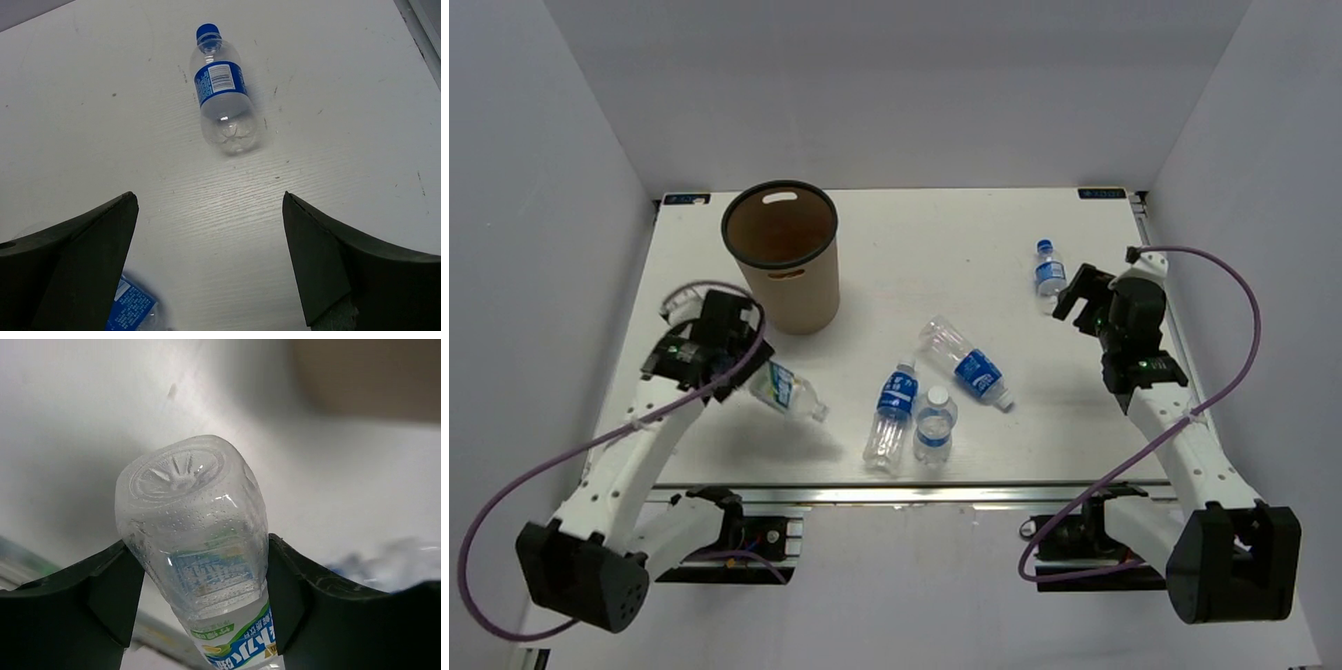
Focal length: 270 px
Operator: Depth order question: does the spot at (115, 557) come after the spot at (105, 497) going away from the camera? Return a boolean.
Robot: false
Operator: Depth order question: does the bottle seen at (195, 532) come after the spot at (86, 402) going away from the camera? Return a boolean.
Robot: false
Operator: Depth order question: does the spot at (263, 447) come after the spot at (42, 380) going away from the camera? Return a boolean.
Robot: true
Operator: Depth order question: does the spot at (256, 566) come after the spot at (362, 456) going away from the camera? Return a boolean.
Robot: false
Operator: What's the length of the vector from the bottle seen at (195, 532) to the spot at (86, 402)? A rough figure will do.
Robot: 184 millimetres
Operator: How far is the spot at (362, 456) away from the spot at (263, 447)? A rough figure will do.
Robot: 139 millimetres
